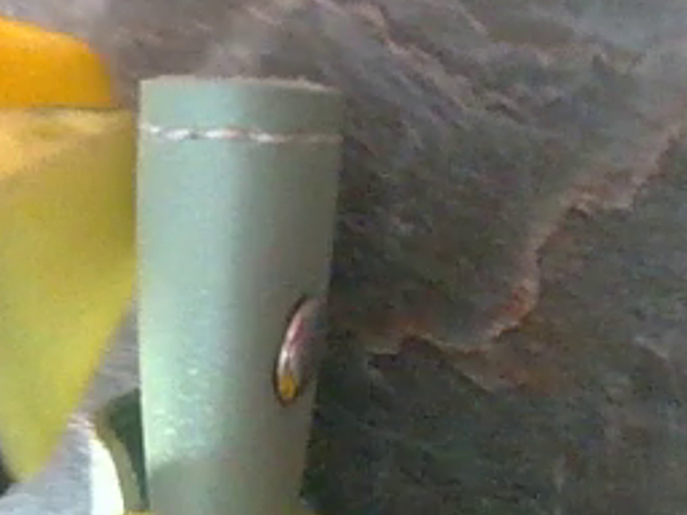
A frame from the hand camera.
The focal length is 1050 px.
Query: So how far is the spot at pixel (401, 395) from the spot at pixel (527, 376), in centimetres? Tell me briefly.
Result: Going straight from the spot at pixel (401, 395) to the spot at pixel (527, 376) covers 1.8 cm.
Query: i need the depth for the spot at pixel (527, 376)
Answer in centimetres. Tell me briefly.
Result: Along the camera's viewing axis, the spot at pixel (527, 376) is 11.3 cm out.
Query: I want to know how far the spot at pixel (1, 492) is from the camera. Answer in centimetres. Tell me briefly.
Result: The camera is separated from the spot at pixel (1, 492) by 10.7 cm.
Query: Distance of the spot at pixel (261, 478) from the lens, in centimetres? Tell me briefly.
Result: The spot at pixel (261, 478) is at a depth of 6.6 cm.
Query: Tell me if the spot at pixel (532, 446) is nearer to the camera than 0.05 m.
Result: Nope.
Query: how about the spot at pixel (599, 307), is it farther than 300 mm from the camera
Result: Nope.
